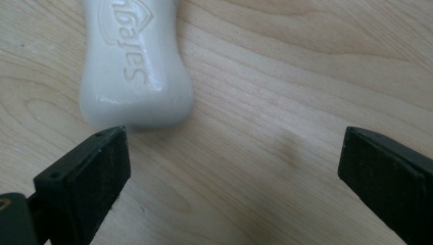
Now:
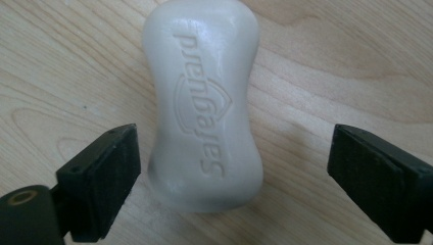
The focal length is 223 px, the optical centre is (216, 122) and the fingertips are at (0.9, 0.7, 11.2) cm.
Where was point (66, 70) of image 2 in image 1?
[4, 10]
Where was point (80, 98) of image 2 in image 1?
[17, 37]
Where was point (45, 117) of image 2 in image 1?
out of view
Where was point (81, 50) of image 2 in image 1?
out of view
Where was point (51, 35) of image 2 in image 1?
out of view
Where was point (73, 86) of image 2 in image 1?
[10, 25]
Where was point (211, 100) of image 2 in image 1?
[132, 13]
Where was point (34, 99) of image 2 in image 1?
out of view
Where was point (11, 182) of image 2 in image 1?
out of view
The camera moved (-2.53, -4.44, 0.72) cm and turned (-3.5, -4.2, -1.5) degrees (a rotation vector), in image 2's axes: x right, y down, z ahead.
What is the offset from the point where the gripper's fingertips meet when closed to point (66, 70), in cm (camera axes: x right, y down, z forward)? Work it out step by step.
Match in image 1: (4, 10)
Lens distortion: small
With the camera's turn undone = (4, 10) rotated by (3.5, 4.2, 1.5) degrees = (30, -5)
Shift in y = -5 - 70 = -75 px
Pixels from centre = -5 - 122 = -127 px
Depth = (focal length * move down - pixels from centre * move ahead) / shift = (223 * (-4.44) - (-127) * 0.72) / (-75) = (-990.12 - (-91.44)) / (-75) = -898.68 / (-75) = 12.0 cm
Right of the camera = (x - centre x) * depth / focal length = (66 - 216) * 12.0 / 223 = -8.1 cm
Down from the camera = (y - centre y) * depth / focal length = (70 - 122) * 12.0 / 223 = -2.8 cm
Offset = (right, down, depth) - fingertips = (-8.1, -2.8, 12.0) - (0.9, 0.7, 11.2) = (-9.0, -3.5, 0.8) cm
Between the fingers? no
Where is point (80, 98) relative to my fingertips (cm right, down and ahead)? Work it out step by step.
Match in image 1: (17, 37)
Lens distortion: small
With the camera's turn undone = (17, 37) rotated by (3.5, 4.2, 1.5) degrees = (42, 22)
Shift in y = 22 - 98 = -76 px
Pixels from centre = 22 - 122 = -100 px
Depth = (focal length * move down - pixels from centre * move ahead) / shift = (223 * (-4.44) - (-100) * 0.72) / (-76) = (-990.12 - (-72)) / (-76) = -918.12 / (-76) = 12.1 cm
Right of the camera = (x - centre x) * depth / focal length = (80 - 216) * 12.1 / 223 = -7.4 cm
Down from the camera = (y - centre y) * depth / focal length = (98 - 122) * 12.1 / 223 = -1.3 cm
Offset = (right, down, depth) - fingertips = (-7.4, -1.3, 12.1) - (0.9, 0.7, 11.2) = (-8.3, -2.0, 0.9) cm
Between the fingers? no
